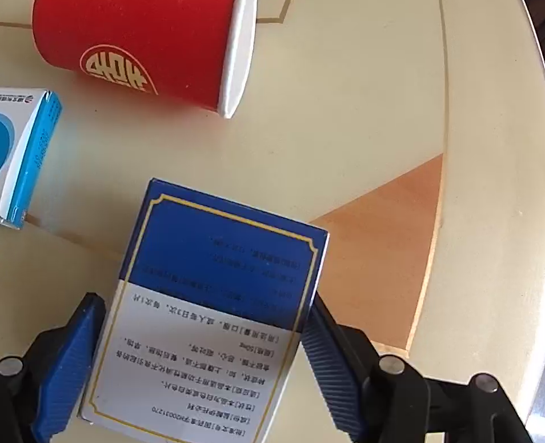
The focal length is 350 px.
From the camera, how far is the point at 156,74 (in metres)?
0.111

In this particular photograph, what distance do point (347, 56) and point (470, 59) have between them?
0.316ft

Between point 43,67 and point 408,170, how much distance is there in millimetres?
191

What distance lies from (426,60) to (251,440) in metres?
0.205

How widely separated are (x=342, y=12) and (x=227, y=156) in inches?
4.53

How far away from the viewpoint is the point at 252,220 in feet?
0.360

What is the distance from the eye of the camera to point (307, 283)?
0.360 feet

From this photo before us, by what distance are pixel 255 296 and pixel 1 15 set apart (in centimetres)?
22.6

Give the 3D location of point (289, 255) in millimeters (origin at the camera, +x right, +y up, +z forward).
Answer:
(6, -11, 110)

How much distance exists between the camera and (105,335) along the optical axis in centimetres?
9.5

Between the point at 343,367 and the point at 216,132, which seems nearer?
the point at 343,367

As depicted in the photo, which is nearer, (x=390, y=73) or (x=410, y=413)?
(x=410, y=413)

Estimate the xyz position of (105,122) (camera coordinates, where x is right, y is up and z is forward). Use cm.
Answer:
(-7.3, 4.5, 14.0)

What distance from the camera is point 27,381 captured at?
0.061 m

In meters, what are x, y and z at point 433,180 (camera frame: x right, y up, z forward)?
(0.080, 0.019, 0.160)

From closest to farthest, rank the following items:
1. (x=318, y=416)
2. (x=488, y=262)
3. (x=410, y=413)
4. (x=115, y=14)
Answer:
1. (x=410, y=413)
2. (x=115, y=14)
3. (x=318, y=416)
4. (x=488, y=262)

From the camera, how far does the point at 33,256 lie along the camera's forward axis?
0.123m

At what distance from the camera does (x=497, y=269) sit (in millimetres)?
157

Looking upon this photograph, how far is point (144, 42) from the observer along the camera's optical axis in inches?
4.03

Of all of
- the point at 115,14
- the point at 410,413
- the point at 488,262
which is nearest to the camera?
the point at 410,413

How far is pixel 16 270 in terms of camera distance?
120 millimetres

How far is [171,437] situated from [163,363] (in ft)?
0.085

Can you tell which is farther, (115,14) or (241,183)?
(241,183)
